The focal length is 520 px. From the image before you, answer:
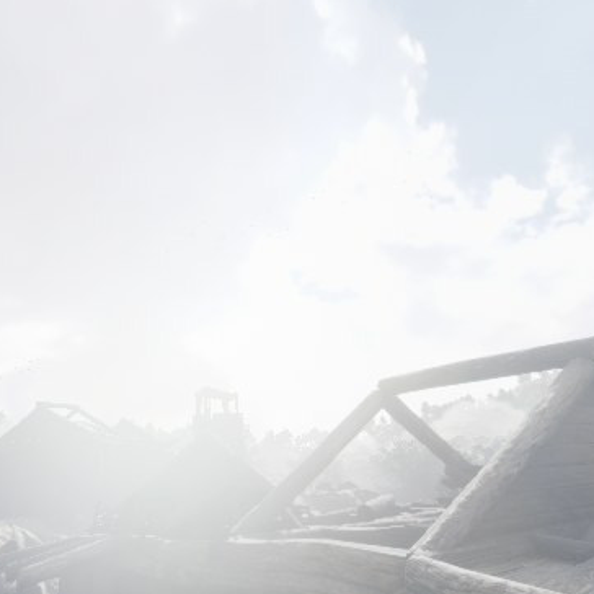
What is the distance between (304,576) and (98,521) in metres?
10.6

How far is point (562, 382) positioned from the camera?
8478 mm

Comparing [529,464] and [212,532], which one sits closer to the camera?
[529,464]

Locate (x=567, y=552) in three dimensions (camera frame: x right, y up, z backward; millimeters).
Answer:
(3221, -3126, -6418)

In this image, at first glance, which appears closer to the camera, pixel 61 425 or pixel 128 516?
pixel 128 516

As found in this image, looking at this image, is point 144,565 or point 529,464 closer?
point 529,464

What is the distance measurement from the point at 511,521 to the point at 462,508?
3.24 ft

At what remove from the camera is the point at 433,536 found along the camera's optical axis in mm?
6010

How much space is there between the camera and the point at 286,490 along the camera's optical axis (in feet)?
33.2

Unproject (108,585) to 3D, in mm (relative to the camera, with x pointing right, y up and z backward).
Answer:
(-4767, -7320, -12271)

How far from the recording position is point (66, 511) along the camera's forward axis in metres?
32.2

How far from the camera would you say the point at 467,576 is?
5.08m

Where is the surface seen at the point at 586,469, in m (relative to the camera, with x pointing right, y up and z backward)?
(4.42, -2.72, -8.34)

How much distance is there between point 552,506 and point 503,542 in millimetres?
1477

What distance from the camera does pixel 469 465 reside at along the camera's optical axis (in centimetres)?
1378

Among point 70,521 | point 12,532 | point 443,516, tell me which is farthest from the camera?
point 70,521

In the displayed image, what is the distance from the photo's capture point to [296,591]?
22.4ft

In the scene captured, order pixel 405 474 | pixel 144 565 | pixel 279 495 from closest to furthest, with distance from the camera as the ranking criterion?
1. pixel 279 495
2. pixel 144 565
3. pixel 405 474

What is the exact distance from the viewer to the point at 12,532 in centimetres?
2096

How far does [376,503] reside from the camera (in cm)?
1514

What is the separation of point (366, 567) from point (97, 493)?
3474 centimetres

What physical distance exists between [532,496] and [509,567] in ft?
5.33

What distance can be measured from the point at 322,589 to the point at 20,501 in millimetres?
37688
